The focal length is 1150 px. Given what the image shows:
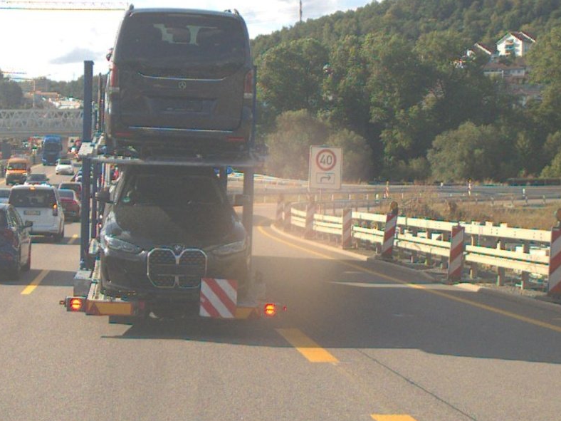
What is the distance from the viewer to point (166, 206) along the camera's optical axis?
555 inches

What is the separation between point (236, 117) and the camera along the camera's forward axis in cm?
1399

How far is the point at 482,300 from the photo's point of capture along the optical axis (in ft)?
64.8

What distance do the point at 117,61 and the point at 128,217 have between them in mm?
1796

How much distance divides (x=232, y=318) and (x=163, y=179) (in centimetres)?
274

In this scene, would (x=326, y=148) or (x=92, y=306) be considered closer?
(x=92, y=306)

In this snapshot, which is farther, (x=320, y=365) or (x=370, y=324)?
(x=370, y=324)

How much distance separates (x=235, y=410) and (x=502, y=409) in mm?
2095

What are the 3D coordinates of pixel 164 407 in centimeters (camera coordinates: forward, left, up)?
(890, 90, -146)

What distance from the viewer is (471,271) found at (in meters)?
27.1

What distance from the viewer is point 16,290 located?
19708 mm

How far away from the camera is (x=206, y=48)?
13.8m

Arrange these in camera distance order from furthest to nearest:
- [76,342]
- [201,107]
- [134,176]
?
[134,176] > [201,107] > [76,342]

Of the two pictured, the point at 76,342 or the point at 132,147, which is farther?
the point at 132,147

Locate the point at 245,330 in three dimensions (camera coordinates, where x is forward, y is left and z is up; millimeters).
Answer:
(13825, 430, -1371)

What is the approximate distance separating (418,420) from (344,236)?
26.7 m

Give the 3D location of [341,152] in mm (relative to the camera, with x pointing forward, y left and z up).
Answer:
(44873, -2313, 2119)

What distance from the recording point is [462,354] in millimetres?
12624

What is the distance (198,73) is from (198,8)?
736 millimetres

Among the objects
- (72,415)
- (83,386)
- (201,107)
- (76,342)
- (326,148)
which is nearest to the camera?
(72,415)

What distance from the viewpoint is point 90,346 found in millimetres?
12420

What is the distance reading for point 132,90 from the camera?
1375 cm

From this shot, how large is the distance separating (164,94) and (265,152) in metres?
1.67
